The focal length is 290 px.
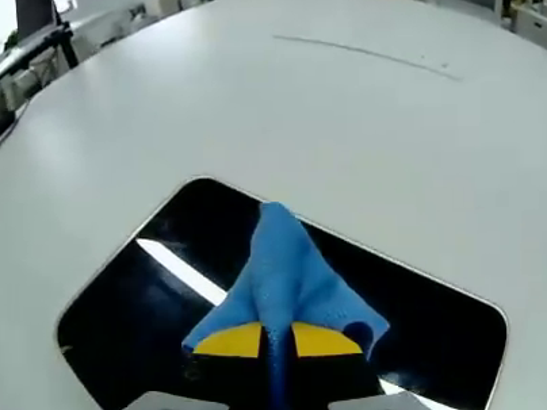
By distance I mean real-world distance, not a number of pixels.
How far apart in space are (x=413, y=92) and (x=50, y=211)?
37.8 cm

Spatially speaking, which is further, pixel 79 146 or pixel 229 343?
pixel 79 146

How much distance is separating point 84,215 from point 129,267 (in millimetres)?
78

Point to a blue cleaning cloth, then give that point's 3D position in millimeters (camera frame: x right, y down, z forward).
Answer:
(283, 278), at (4, 30, 115)

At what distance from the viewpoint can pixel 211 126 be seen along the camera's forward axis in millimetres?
249

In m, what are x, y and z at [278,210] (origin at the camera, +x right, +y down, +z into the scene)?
(0.002, 0.003, 0.135)

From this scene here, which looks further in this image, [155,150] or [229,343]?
[155,150]

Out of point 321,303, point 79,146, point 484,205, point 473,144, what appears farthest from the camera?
point 79,146

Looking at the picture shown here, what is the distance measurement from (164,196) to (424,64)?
14.00 inches

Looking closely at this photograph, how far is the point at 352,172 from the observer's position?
0.20 m

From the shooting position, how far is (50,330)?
132 millimetres

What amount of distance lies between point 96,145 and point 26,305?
18.0 cm

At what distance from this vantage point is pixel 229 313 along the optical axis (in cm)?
12.0

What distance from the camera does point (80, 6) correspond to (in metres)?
2.88

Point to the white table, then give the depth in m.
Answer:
[355, 123], 0.233 m

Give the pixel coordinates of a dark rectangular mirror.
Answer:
[152, 313]

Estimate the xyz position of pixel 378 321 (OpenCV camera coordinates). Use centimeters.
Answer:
(4.7, 5.2, 11.6)

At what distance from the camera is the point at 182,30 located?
52.0cm

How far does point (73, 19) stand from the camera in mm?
2932

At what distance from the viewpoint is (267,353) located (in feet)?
0.31
